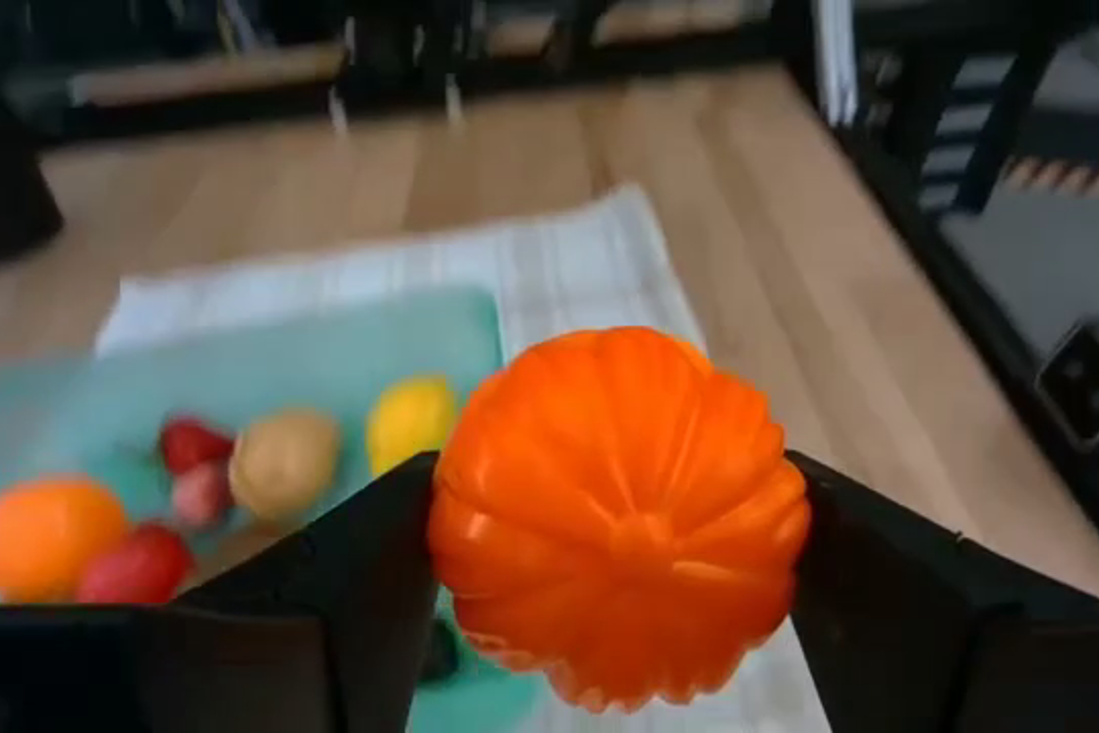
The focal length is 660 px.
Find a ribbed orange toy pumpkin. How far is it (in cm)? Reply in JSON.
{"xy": [621, 516], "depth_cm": 7.4}
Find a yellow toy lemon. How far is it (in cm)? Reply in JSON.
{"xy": [414, 410], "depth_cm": 30.2}
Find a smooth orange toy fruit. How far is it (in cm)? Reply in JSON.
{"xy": [51, 520], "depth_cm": 27.0}
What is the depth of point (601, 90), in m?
0.61
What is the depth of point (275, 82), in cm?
65.6
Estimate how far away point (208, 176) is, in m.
0.58
